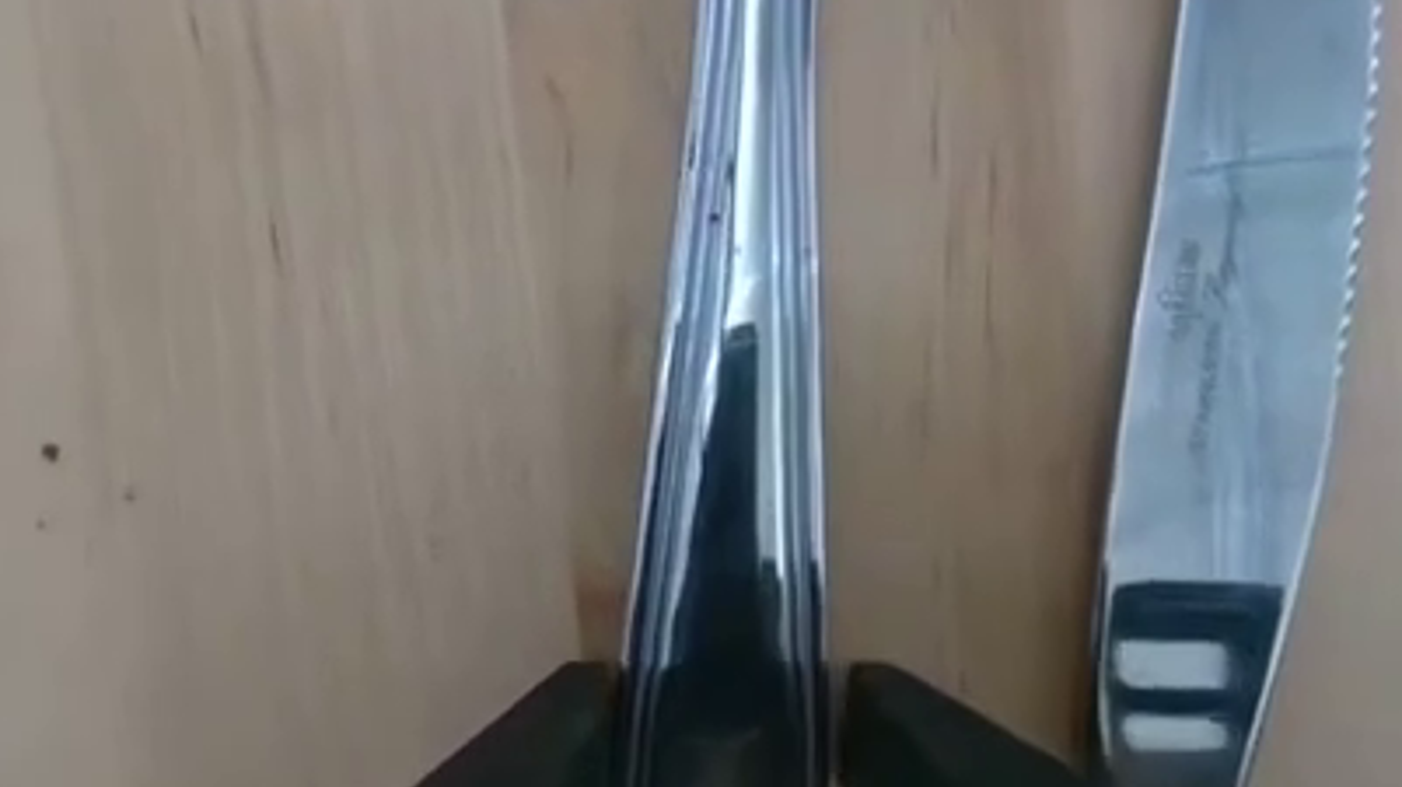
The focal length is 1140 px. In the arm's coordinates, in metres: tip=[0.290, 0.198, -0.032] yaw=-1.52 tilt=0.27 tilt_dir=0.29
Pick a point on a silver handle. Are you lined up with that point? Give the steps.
Silver handle: pixel (721, 403)
Going straight down, the gripper lands at: (749, 705)
Gap right in the picture ~ -0.003 m
Gap up in the picture ~ 0.029 m
Picture right, in the arm's axes = (cos(yaw), sin(yaw)) = (cos(-1.52), sin(-1.52)) = (0.051, -0.999)
Picture up, in the arm's axes = (-sin(yaw), cos(yaw)) = (0.999, 0.051)
Move = gap right * picture right + gap up * picture up = -0.003 * (0.051, -0.999) + 0.029 * (0.999, 0.051) = (0.029, 0.004) m
Goal = tip + move = (0.290, 0.198) + (0.029, 0.004) = (0.319, 0.202) m
Distance to move = sqrt(0.029**2 + 0.004**2) = 0.029 m
Lined up (within 0.02 m)? 0.029 >= 0.02, so no
